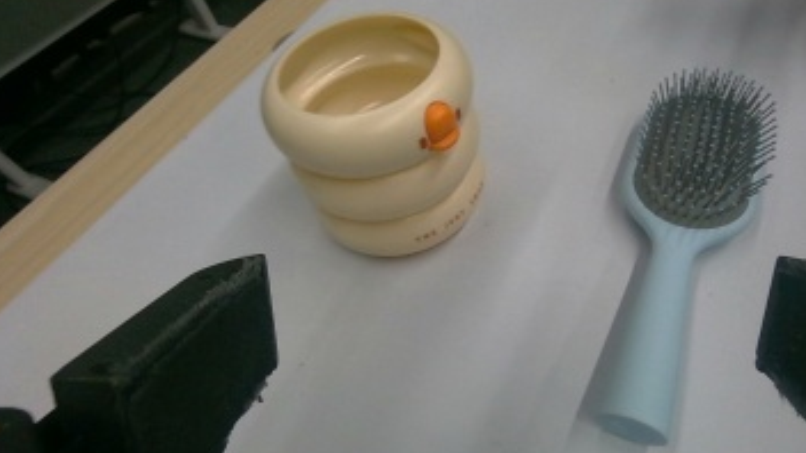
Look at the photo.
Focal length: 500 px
Which has fewer pixel columns between it and the image's left edge: the duck-shaped cup or the hairbrush?
The duck-shaped cup.
If the hairbrush were pushed a little toward the left edge of the frame, would it get farther from the centre?
No.
Suppose a haze effect is added that grows stronger toward the top of the picture; which of the duck-shaped cup or the hairbrush looks hazier?
The duck-shaped cup.
